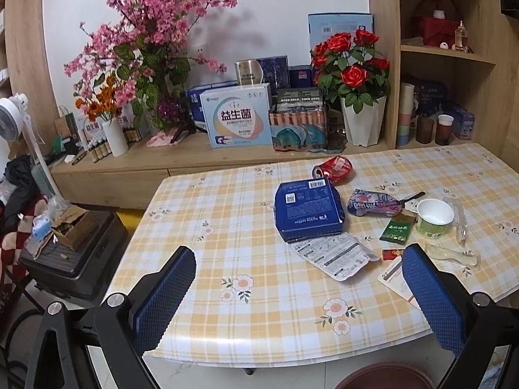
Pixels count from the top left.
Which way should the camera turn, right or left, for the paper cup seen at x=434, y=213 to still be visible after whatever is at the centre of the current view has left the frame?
right
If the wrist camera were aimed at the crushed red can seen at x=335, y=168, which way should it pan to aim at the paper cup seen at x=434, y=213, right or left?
right
